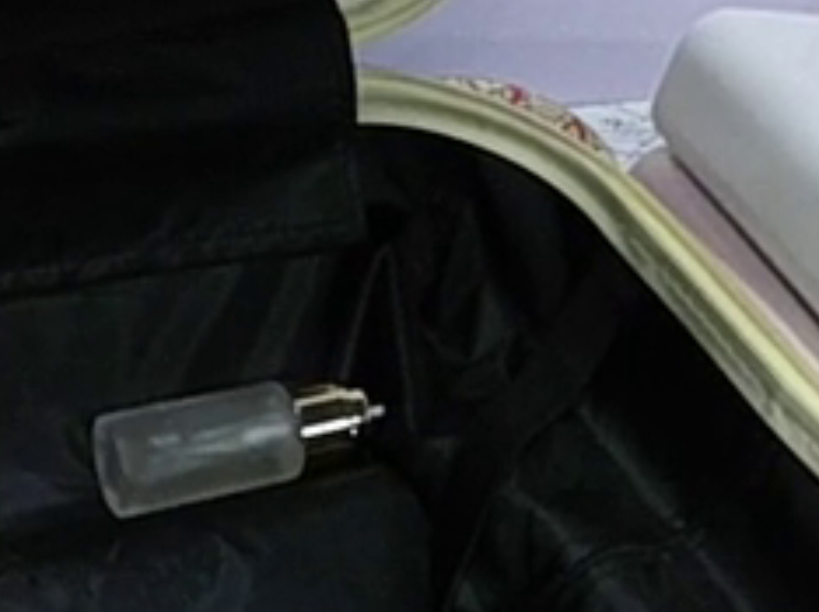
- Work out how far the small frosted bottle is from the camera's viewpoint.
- 41.1 centimeters from the camera.
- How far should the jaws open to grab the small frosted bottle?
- Approximately 3.7 centimeters.
